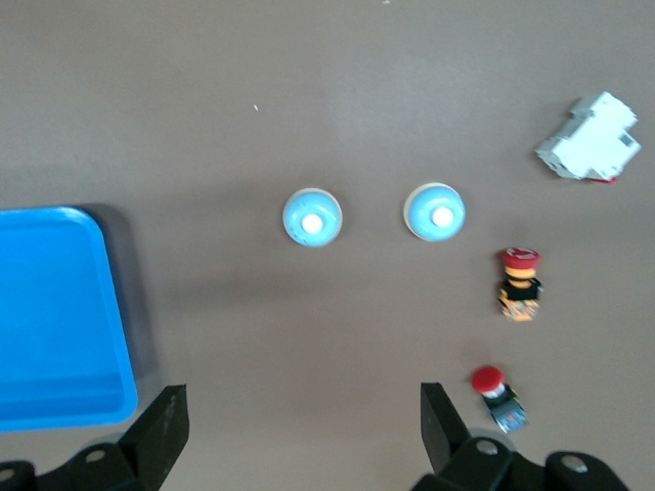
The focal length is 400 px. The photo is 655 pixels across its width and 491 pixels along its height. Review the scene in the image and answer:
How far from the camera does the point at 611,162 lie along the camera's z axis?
15.55 inches

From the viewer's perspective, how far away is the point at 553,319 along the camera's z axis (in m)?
0.473

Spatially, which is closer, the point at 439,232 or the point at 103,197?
the point at 439,232

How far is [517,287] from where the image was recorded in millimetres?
438

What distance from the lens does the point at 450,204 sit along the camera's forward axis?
1.318ft

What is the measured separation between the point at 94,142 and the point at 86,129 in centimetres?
1.5

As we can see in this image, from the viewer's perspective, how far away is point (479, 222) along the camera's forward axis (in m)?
0.444

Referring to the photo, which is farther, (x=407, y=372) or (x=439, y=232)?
(x=407, y=372)

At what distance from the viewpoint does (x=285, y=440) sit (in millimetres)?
513

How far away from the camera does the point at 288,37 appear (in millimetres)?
398

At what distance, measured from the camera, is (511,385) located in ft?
1.622

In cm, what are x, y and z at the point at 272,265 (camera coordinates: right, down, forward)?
(-6.6, 2.1, 45.6)

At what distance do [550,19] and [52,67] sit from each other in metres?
0.508

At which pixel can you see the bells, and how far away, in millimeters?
[313,218], 399 millimeters

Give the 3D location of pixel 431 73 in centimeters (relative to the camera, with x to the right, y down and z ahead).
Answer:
(10.4, -18.0, 40.6)

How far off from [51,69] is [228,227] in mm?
241

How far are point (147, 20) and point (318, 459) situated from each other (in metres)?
0.551
